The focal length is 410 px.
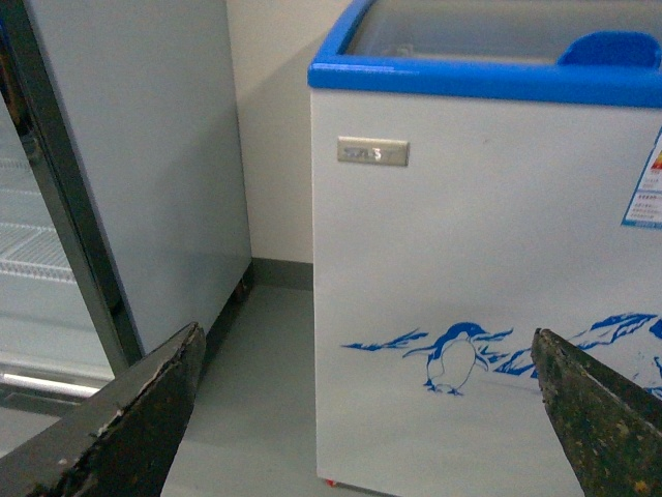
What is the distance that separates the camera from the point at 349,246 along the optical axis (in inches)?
18.54

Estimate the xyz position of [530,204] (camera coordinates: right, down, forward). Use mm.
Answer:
(194, -49, 399)

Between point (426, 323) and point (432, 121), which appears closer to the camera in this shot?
point (432, 121)

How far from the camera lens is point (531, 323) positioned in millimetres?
471

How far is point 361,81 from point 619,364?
1.407 ft

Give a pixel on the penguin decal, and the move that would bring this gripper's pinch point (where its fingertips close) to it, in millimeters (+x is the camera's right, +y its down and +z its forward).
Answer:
[455,356], offset (149, 108, 420)

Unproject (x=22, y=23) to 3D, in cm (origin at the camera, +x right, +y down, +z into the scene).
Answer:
(-32.9, -24.6, 43.8)

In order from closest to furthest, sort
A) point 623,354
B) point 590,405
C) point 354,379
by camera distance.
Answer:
point 590,405, point 623,354, point 354,379

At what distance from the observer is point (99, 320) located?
2.121ft

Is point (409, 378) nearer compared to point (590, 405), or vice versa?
point (590, 405)

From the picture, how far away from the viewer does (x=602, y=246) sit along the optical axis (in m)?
0.41

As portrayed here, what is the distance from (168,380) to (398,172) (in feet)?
1.19

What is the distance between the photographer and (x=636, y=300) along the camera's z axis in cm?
42.7

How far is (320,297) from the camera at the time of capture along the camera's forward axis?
1.702 feet

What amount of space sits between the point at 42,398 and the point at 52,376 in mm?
51

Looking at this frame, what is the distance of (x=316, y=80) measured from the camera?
0.38m

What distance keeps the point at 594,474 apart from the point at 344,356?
0.49m

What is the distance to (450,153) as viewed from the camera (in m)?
0.39
